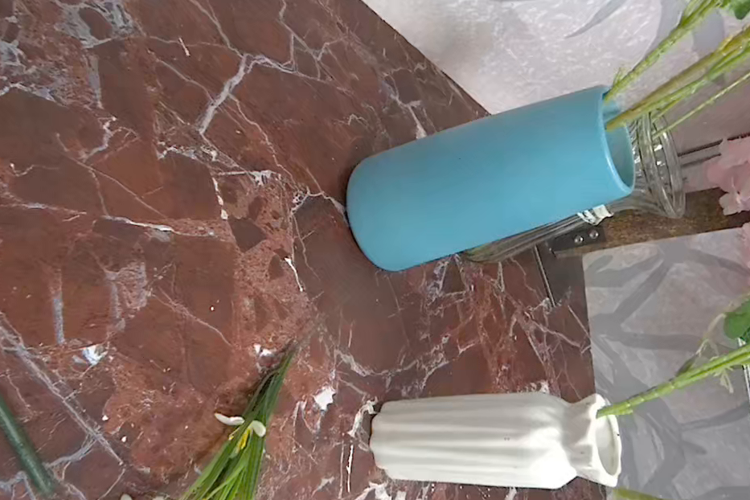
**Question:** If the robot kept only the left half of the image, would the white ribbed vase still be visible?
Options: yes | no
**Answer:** no

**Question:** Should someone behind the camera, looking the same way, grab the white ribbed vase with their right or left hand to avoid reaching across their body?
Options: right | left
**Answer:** right

